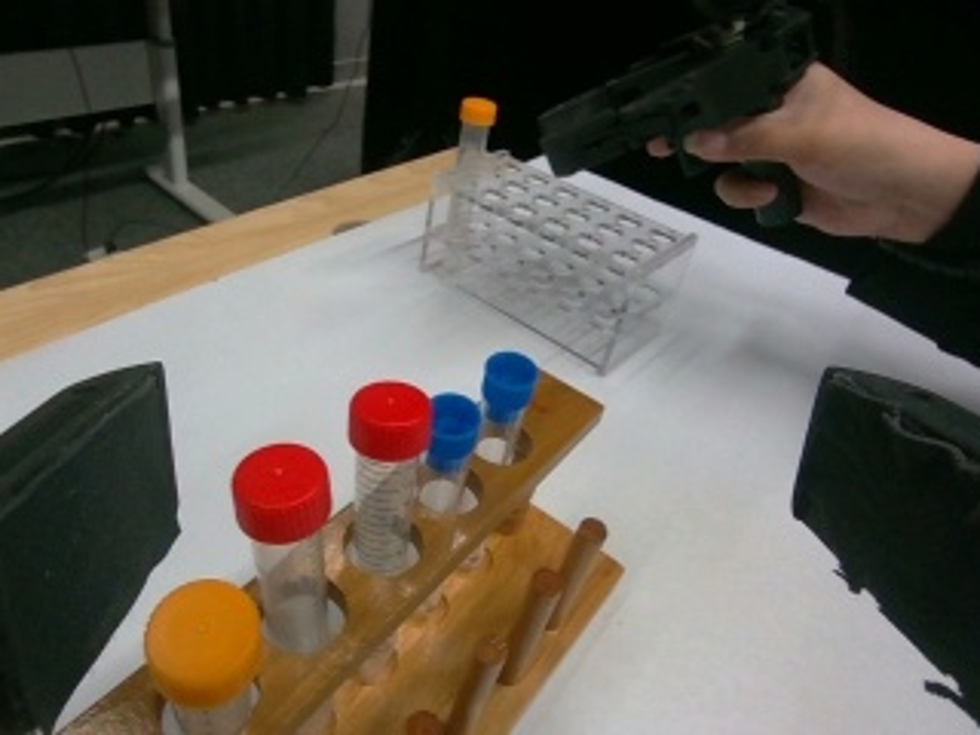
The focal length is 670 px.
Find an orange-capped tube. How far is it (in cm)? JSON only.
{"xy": [203, 638], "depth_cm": 12.8}
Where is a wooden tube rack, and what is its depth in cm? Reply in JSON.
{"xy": [381, 601], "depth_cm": 17.6}
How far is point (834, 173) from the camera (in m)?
0.328
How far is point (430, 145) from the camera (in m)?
1.566
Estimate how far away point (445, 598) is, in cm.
25.8
